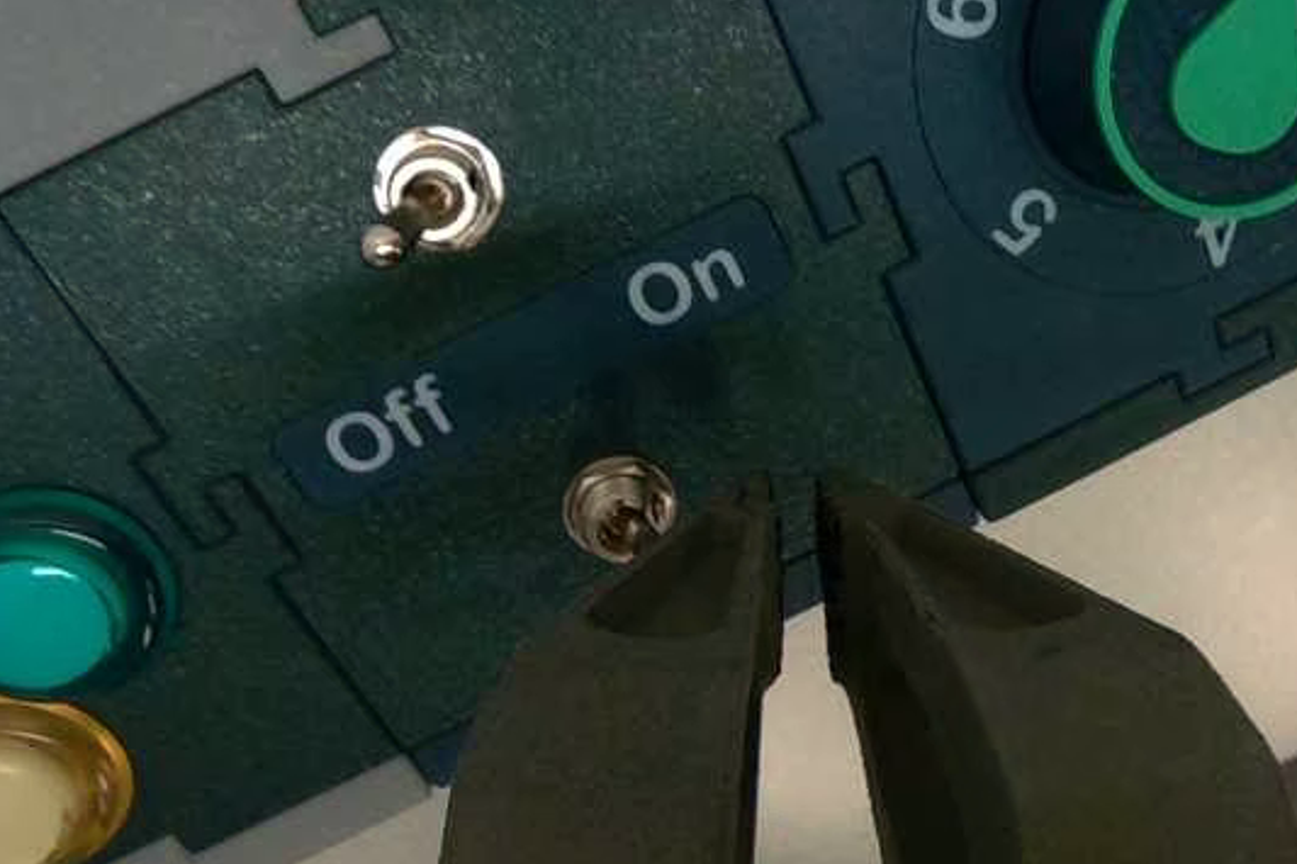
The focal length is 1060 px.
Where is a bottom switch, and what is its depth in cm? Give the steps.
Position in the image: (619, 507)
Edges: (579, 545), (658, 466)
Apparent size = √((658 − 579)² + (545 − 466)²) = 112 px
Actual size ≈ 1.6 cm
Distance from the camera = focal length × actual size / apparent size = 1060 × 1.6 / 112 = 15.1 cm
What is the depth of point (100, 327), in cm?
13.6
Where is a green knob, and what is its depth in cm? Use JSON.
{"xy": [1256, 8], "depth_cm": 12.7}
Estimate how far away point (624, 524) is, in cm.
15.5
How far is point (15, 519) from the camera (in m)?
0.138
